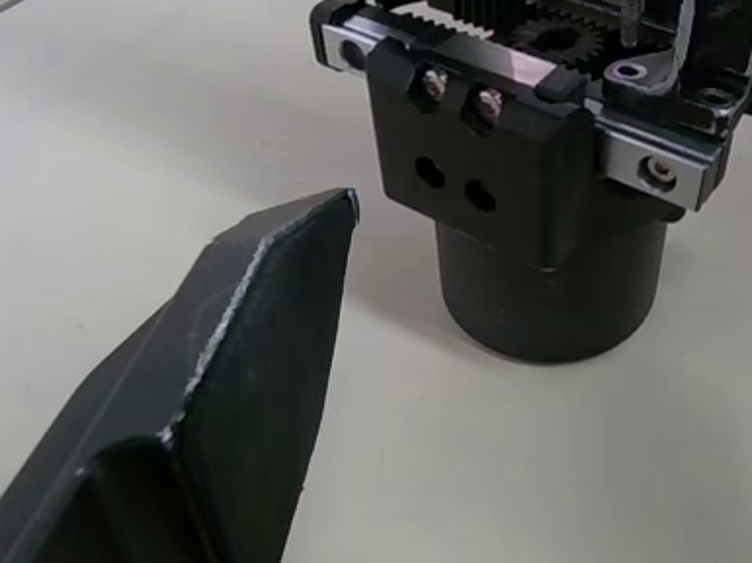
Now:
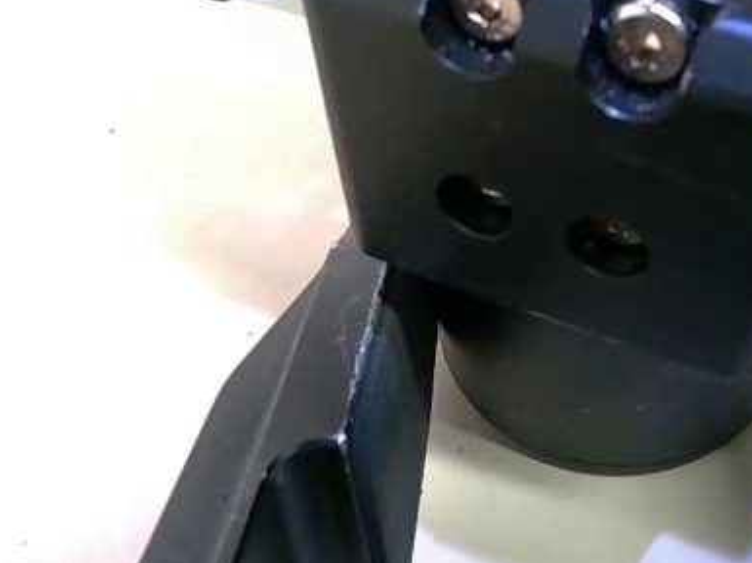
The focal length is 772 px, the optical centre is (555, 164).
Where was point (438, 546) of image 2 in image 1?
[421, 382]
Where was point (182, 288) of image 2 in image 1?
hidden
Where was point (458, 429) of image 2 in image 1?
[445, 326]
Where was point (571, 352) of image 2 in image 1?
[493, 265]
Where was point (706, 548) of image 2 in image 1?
[573, 404]
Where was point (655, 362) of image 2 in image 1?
[533, 272]
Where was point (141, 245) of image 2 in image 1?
hidden
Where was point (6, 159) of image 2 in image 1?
[208, 154]
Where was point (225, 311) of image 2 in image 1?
hidden
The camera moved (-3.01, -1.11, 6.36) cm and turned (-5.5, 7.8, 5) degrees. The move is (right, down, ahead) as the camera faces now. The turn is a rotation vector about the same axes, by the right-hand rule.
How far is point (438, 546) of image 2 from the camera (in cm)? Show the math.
Match in image 1: (421, 382)
Lens distortion: small
Corrected for the turn = (421, 382) rotated by (5.5, -7.8, -5) degrees = (331, 325)
Disparity in y = 325 − 546 = -221 px
Pixels from centre = 325 − 164 = 161 px
Depth = (focal length × move down − pixels from centre × move ahead) / disparity = (772 × (-1.11) − 161 × 6.36) / (-221) = (-856.92 − 1023.96) / (-221) = -1880.88 / (-221) = 8.5 cm
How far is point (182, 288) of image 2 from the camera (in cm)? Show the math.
Match in image 1: hidden, so can't triangulate
Estimated depth ≈ 10.4 cm
